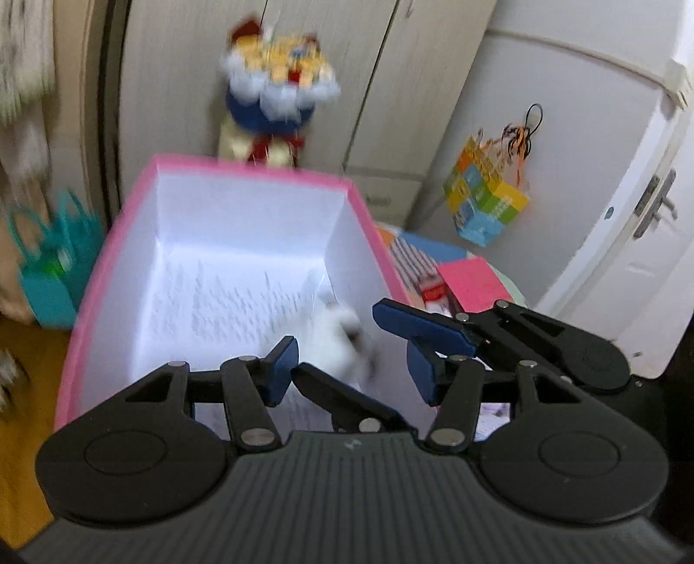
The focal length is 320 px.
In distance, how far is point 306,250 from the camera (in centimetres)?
37.1

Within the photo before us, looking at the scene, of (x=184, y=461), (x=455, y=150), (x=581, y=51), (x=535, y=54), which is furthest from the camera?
(x=455, y=150)

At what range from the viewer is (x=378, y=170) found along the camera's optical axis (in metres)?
1.083

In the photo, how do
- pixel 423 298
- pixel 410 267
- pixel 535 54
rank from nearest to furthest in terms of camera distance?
pixel 423 298 → pixel 410 267 → pixel 535 54

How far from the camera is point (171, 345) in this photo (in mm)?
243

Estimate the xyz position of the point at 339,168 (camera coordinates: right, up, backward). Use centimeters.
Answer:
(-3.5, 32.2, -101.9)

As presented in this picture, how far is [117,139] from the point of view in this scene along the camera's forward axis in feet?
2.212

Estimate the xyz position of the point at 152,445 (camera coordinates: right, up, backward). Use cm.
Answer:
(-4.1, -3.7, -5.0)

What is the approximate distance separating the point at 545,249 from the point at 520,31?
704mm

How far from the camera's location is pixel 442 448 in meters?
0.057

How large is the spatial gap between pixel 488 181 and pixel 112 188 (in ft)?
3.587

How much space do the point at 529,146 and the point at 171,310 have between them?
893 mm

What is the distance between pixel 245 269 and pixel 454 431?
1.016 feet

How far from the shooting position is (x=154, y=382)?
79mm

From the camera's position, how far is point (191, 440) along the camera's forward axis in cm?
5.4

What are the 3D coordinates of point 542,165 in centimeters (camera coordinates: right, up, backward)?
(50.7, 26.8, -71.8)

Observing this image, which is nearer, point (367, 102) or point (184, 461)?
point (184, 461)

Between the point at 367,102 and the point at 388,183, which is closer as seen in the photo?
the point at 367,102

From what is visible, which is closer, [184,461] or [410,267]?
[184,461]

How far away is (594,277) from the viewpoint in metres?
0.697

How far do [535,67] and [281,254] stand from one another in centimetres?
90.1

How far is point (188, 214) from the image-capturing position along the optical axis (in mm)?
302

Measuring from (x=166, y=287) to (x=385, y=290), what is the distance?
8.38 inches
